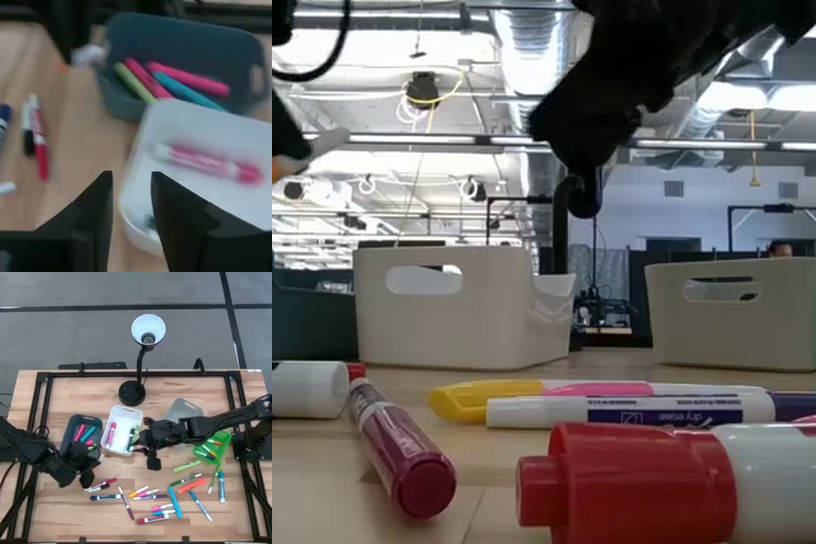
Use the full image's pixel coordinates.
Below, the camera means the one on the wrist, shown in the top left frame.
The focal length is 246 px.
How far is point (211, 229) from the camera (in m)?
0.059
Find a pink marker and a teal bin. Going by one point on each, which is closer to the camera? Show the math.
Pink marker: at (206, 163), depth: about 27.4 cm
Teal bin: at (184, 38), depth: about 34.9 cm
Depths: 27.4 < 34.9
Answer: pink marker
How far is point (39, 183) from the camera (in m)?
0.279
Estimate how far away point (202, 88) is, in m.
0.353
